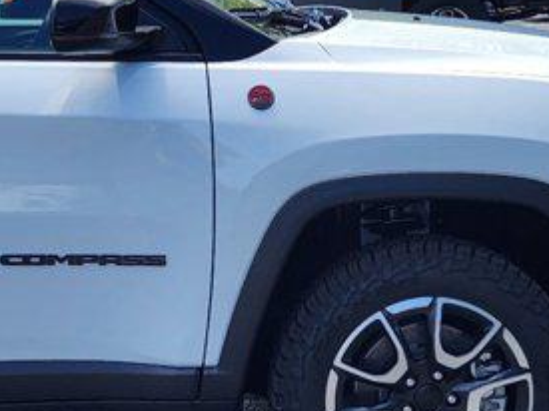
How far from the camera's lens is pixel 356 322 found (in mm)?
3461

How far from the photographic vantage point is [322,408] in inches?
137

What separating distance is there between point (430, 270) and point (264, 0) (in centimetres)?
119

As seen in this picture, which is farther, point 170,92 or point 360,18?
point 360,18

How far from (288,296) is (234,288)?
0.96ft

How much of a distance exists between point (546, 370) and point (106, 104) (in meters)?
1.27

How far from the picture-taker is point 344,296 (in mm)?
3467

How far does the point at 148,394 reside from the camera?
3.46m

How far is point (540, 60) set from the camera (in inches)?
144

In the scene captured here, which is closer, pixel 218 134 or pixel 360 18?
pixel 218 134

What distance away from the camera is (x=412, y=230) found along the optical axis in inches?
148

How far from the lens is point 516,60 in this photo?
3602 millimetres

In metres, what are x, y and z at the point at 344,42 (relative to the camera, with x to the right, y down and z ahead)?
(0.18, -0.42, 3.61)

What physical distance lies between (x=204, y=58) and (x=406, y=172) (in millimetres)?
562

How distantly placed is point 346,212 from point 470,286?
1.25 feet

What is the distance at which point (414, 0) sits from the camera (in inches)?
593

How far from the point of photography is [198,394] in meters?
3.47

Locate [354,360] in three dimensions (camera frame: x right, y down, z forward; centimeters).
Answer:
(20, 38, 350)

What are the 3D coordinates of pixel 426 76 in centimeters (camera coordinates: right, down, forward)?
(37, -32, 347)

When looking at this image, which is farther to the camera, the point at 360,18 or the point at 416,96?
the point at 360,18

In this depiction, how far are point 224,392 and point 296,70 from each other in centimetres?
81
